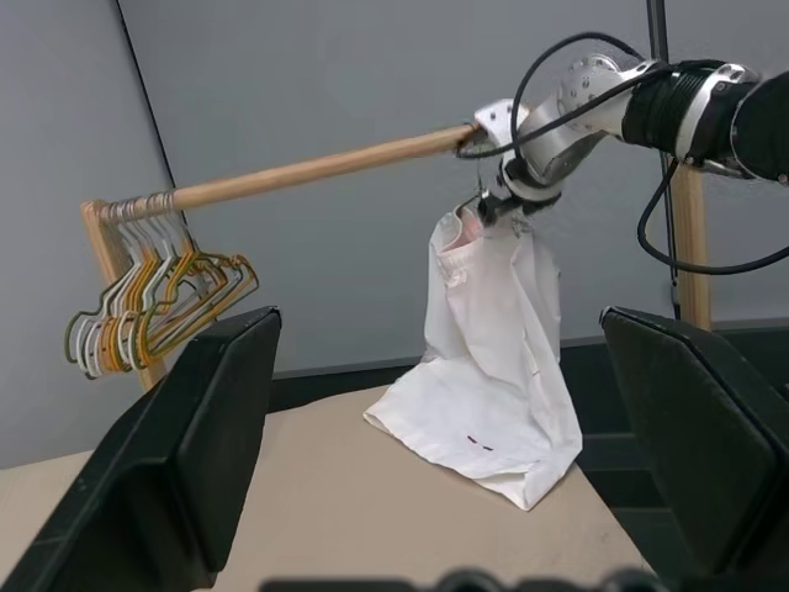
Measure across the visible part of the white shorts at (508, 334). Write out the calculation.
Actual size ≈ 25.0 cm
Edge pixels: (457, 471), (543, 244)
Apparent size = √((543 - 457)² + (471 - 244)²) = 243 px
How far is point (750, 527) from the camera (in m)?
0.063
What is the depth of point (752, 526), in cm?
6.3
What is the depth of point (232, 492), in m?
0.075
